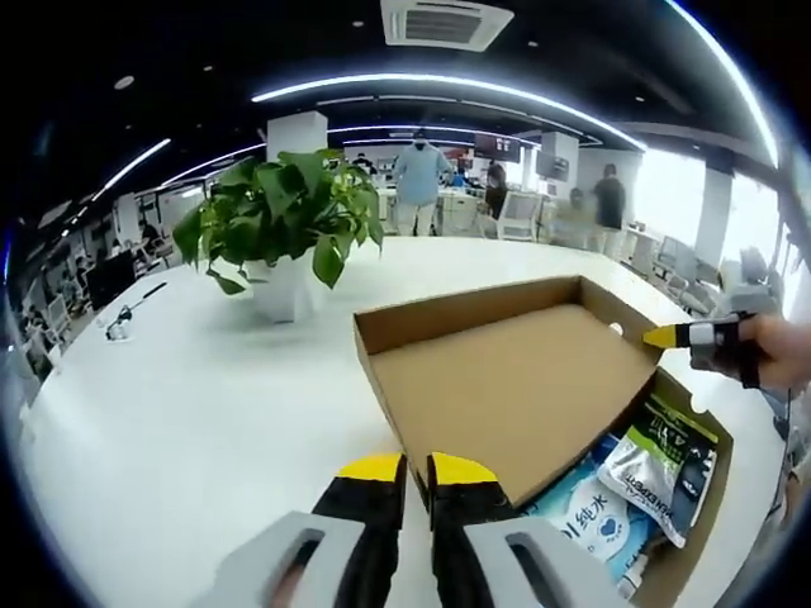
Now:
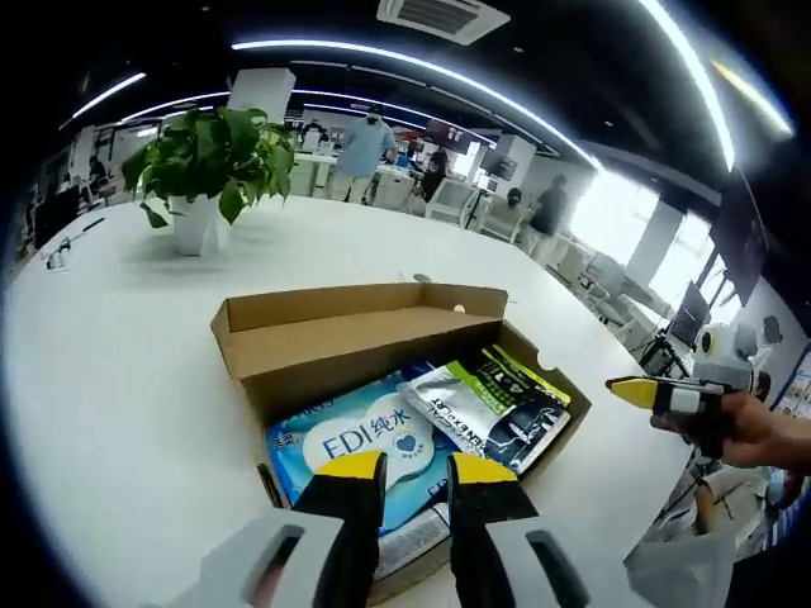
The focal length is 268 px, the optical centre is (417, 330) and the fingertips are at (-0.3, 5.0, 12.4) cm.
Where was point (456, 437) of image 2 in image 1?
[648, 508]
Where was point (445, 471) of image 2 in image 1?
[638, 542]
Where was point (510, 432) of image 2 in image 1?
[685, 491]
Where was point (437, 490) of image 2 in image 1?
[632, 561]
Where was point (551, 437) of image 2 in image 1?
[708, 482]
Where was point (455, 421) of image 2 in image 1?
[646, 493]
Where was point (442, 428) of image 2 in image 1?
[634, 502]
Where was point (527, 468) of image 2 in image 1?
[695, 521]
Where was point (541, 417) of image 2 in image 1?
[702, 466]
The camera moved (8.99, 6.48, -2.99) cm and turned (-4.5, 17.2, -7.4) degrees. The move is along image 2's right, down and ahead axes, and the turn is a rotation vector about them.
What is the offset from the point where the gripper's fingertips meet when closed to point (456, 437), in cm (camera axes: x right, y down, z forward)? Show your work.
Same point in image 1: (648, 508)
Lens distortion: too large to triangulate
Depth ~ 19.2 cm
Right of the camera ~ 3.0 cm
Down from the camera ~ 8.2 cm
Offset = (right, down, depth) - fingertips = (3.0, 8.2, 19.2) - (-0.3, 5.0, 12.4) = (3.3, 3.2, 6.8) cm
Would the fingertips close on that exact spot? no
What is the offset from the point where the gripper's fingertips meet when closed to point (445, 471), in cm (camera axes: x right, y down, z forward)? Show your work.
Same point in image 1: (638, 542)
Lens distortion: too large to triangulate
Depth ~ 18.5 cm
Right of the camera ~ 2.1 cm
Down from the camera ~ 10.9 cm
Offset = (right, down, depth) - fingertips = (2.1, 10.9, 18.5) - (-0.3, 5.0, 12.4) = (2.4, 5.9, 6.1) cm
Would the fingertips close on that exact spot? no
